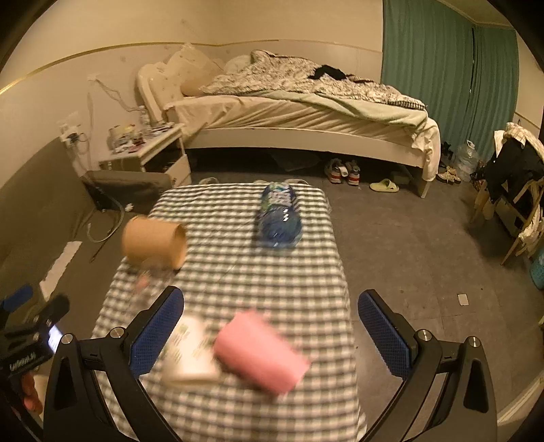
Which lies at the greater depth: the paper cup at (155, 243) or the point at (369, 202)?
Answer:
The point at (369, 202)
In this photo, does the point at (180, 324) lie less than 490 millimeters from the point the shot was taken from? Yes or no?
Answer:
Yes
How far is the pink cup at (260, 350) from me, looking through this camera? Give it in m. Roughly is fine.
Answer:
Approximately 0.18 meters
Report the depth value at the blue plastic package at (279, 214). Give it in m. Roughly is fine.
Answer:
Approximately 0.33 meters
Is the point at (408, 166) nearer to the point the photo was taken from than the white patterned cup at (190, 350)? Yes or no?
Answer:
No
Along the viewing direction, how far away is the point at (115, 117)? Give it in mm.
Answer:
Approximately 930 millimeters
